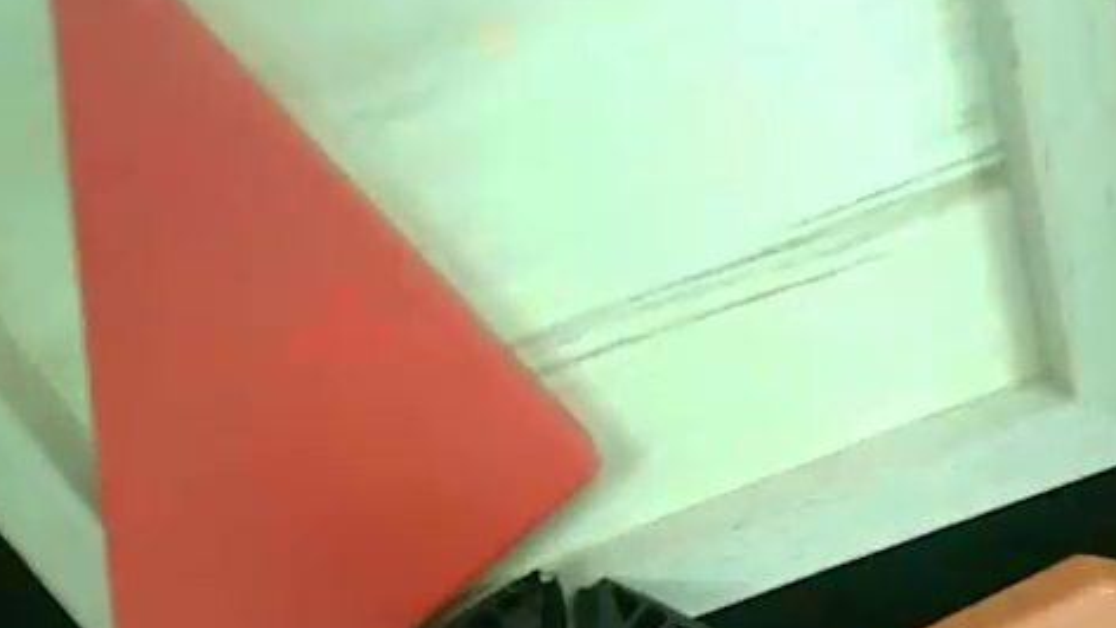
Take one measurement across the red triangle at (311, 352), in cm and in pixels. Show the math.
Physical size ≈ 4.1 cm
Opposite edges: (90, 378), (488, 333)
Apparent size = √((488 - 90)² + (378 - 333)²) = 401 px
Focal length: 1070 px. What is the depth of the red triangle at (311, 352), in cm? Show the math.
Distance from the camera = focal length · physical size / apparent size = 1070 · 4.1 / 401 = 10.9 cm
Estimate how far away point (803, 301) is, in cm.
11.4
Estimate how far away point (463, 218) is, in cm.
10.9
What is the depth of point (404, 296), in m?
0.107
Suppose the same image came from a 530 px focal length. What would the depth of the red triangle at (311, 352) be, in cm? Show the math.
Distance from the camera = focal length · physical size / apparent size = 530 · 4.1 / 401 = 5.4 cm
